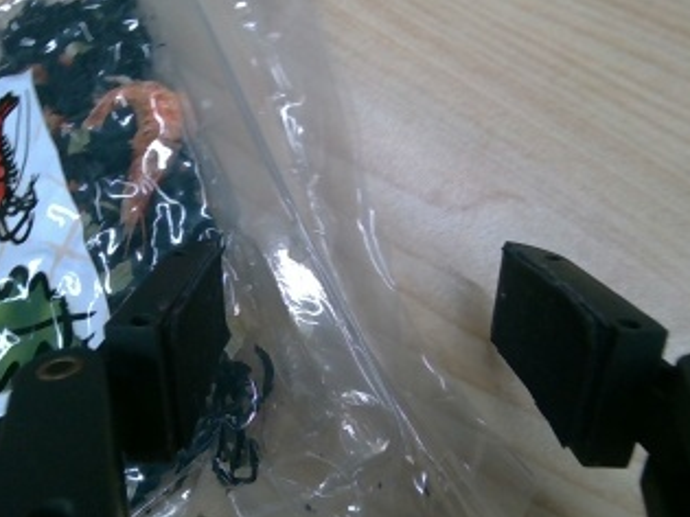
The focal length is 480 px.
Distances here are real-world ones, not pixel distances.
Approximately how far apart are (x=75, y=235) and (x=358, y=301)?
67mm

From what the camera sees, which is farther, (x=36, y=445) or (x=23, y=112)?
(x=23, y=112)

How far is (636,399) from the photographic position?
0.229 ft

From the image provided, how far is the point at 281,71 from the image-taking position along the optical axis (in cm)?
13.2

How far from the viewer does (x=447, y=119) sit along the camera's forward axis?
126 mm

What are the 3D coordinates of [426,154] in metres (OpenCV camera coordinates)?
(0.021, -0.027, 0.124)

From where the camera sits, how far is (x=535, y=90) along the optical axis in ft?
0.416

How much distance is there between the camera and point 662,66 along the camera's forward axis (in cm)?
12.7

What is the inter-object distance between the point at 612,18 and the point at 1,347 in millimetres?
171

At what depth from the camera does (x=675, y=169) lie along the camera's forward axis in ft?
0.393

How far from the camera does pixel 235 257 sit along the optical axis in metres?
0.117

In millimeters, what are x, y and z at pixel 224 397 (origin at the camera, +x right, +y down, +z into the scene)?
(-24, 27, 92)

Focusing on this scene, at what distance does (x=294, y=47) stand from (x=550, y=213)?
82 millimetres

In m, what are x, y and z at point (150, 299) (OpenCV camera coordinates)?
(-0.030, 0.006, 0.071)

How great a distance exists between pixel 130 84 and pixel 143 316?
0.252 ft

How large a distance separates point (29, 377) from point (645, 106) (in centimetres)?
14.5

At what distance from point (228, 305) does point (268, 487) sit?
42 mm

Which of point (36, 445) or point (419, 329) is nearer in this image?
point (36, 445)

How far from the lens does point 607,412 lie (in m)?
0.070

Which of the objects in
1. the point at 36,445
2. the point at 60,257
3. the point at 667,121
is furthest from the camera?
the point at 667,121

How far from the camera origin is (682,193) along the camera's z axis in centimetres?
11.8

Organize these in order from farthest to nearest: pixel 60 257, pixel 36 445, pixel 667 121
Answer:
pixel 667 121, pixel 60 257, pixel 36 445
